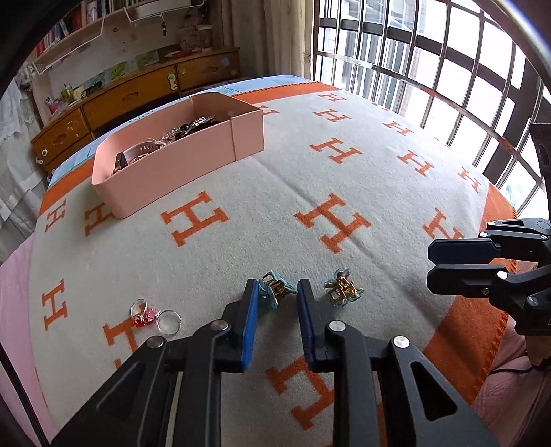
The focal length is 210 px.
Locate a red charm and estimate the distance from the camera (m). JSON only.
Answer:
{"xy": [151, 317], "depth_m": 0.112}

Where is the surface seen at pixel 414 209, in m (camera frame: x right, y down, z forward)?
(0.135, -0.022, 0.171)

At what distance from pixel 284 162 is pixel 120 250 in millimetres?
177

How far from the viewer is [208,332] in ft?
0.240

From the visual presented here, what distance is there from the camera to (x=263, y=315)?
0.120 m

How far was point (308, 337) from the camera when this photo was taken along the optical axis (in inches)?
3.21

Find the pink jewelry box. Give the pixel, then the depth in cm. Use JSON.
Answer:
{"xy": [179, 162], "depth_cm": 16.9}

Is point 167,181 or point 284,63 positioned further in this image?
point 284,63

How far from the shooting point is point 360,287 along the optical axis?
12.8 centimetres

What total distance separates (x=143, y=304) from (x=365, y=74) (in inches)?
37.91

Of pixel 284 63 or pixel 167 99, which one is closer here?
pixel 284 63

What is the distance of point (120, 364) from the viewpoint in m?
0.092

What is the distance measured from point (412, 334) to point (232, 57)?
48.65 inches

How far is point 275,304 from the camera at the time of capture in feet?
0.393

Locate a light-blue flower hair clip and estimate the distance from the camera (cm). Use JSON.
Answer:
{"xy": [276, 295], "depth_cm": 12.3}

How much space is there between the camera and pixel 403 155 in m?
0.230

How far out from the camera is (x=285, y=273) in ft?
0.447

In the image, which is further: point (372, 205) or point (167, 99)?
point (167, 99)

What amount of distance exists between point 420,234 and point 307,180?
11.5 cm

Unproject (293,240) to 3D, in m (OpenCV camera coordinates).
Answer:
(0.014, 0.005, 0.152)
